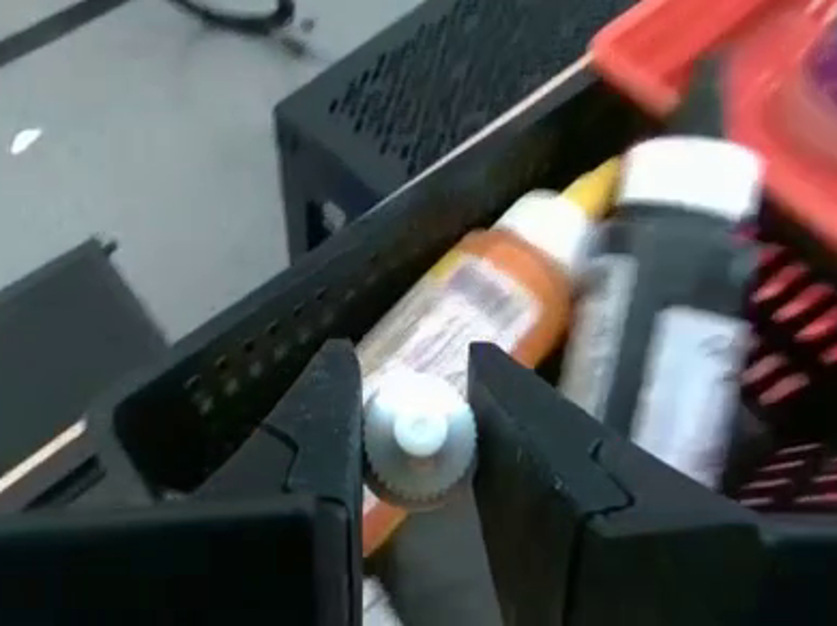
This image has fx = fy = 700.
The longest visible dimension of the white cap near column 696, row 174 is 29 mm.
